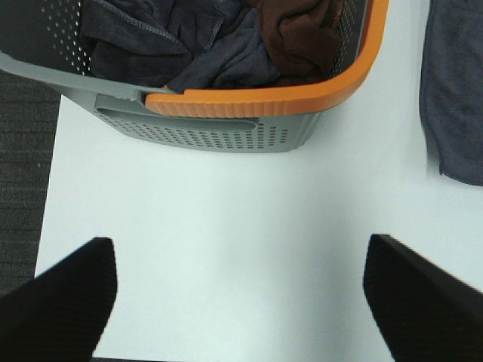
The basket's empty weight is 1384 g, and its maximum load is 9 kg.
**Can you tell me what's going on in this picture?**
A grey perforated basket with an orange handle sits on a white surface, holding dark and brown fabric. Another piece of dark cloth lies on the right side of the surface. Two blurry dark gripper fingers poke in from the bottom corners.

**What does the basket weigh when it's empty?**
1384 g

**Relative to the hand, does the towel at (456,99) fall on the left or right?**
Right.

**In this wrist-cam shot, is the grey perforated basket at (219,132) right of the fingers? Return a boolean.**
False

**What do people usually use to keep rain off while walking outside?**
An umbrella

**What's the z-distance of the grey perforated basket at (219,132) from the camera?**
313 mm.

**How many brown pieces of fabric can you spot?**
I can see one brown piece of fabric.

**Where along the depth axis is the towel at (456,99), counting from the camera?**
412 mm.

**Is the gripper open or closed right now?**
The gripper is open, with its two dark fingers spread apart.

